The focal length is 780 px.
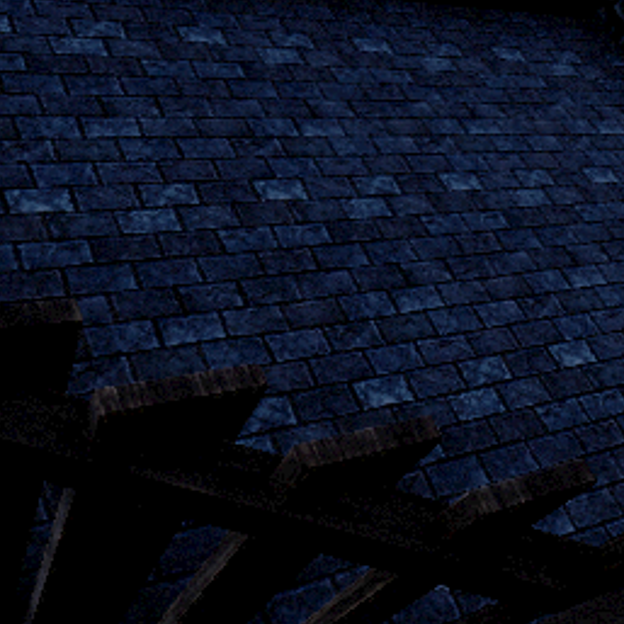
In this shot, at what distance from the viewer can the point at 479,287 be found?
16.7 ft

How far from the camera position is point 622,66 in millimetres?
7955

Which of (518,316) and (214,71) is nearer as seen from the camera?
(518,316)

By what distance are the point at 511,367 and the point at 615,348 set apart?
0.94 meters

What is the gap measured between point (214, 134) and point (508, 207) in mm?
2199

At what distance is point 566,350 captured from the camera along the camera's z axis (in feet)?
16.5

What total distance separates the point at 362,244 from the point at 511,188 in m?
1.61

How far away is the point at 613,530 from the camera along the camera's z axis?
4.27 metres

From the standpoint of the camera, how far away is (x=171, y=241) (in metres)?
4.32

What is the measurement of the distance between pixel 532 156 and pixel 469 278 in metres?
1.71

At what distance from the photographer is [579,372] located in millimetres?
4952

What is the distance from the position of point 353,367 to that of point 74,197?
5.89ft

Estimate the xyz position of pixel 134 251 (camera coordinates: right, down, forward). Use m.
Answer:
(-0.97, -0.32, 4.18)

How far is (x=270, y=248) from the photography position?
15.0ft

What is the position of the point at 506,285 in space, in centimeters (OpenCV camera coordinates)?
(126, -17, 521)

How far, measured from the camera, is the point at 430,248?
5.14 meters

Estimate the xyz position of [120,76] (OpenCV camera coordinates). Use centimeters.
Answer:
(-124, -150, 502)

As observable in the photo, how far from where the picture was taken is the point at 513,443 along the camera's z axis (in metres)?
4.38

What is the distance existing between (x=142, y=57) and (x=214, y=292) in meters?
1.97
